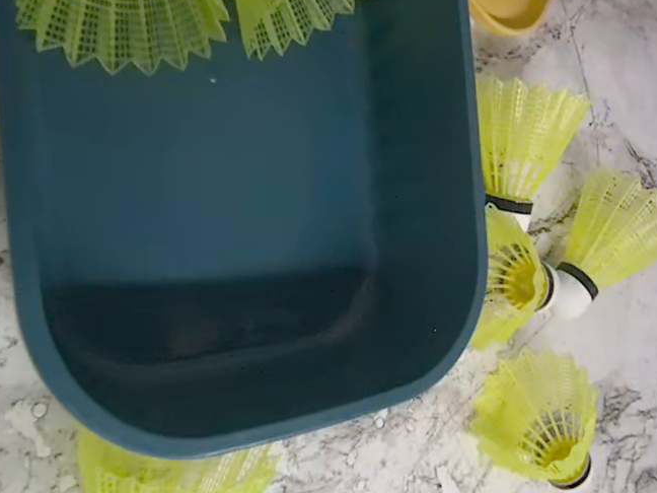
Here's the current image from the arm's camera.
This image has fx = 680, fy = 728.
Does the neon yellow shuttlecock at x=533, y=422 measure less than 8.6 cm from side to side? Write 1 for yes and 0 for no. 1
